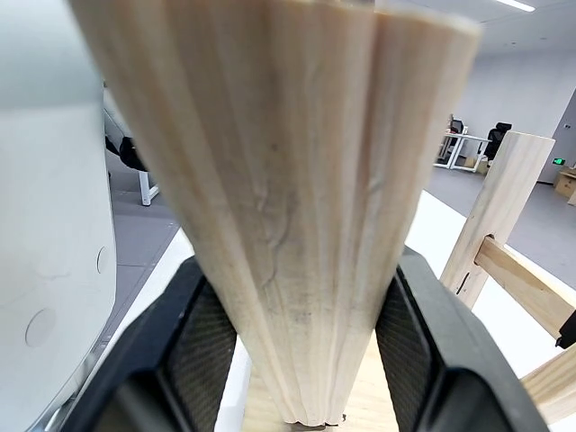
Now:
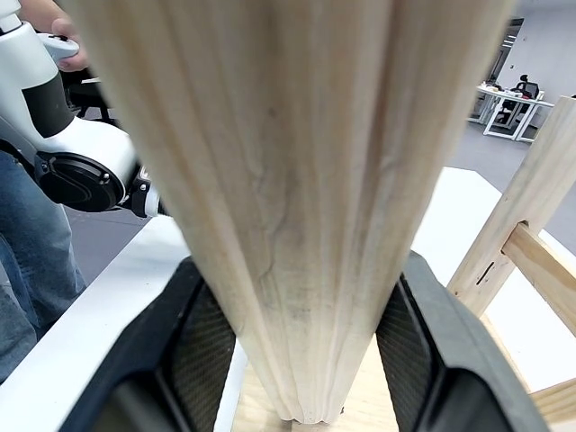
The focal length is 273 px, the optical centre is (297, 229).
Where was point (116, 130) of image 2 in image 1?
hidden
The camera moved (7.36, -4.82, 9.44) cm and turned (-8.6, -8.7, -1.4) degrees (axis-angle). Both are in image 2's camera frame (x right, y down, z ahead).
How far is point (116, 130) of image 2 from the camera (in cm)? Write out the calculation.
In image 1: hidden, so can't triangulate
Estimated depth ~ 27.6 cm
